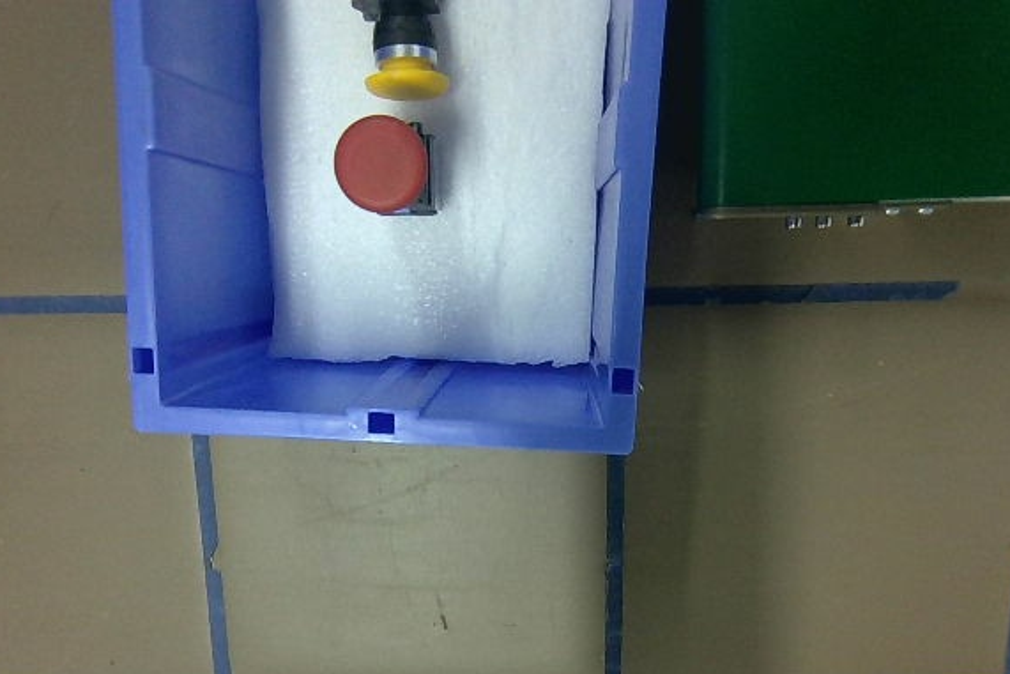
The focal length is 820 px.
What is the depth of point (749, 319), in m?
0.452
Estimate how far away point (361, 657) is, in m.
0.501
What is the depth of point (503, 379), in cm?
40.7
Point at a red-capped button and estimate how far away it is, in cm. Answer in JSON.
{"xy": [379, 158], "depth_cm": 33.3}
